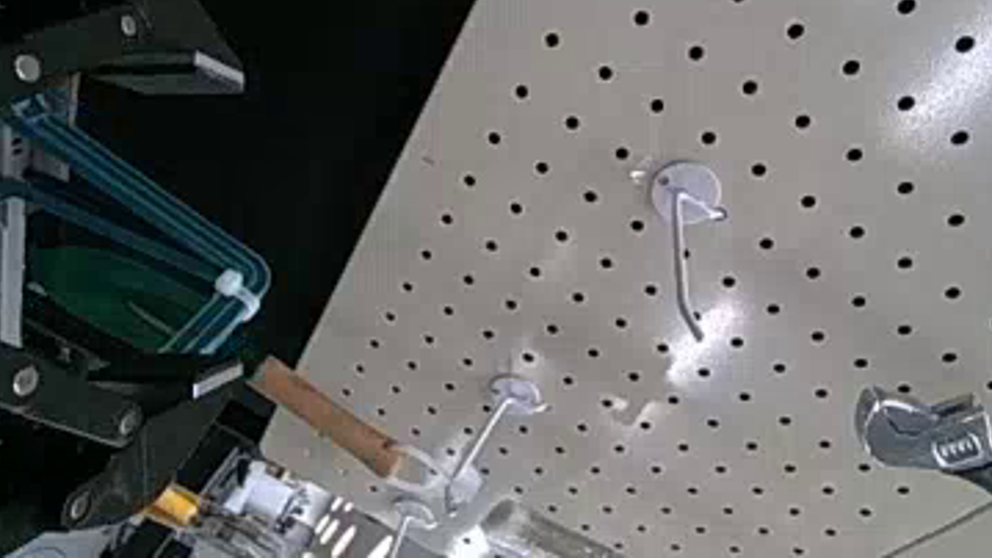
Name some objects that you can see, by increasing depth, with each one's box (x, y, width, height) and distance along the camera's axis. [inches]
1. white pegboard hook: [652, 163, 75, 177]; 11.6 in
2. white pegboard hook: [445, 376, 102, 141]; 15.4 in
3. white pegboard hook: [390, 497, 49, 61]; 18.8 in

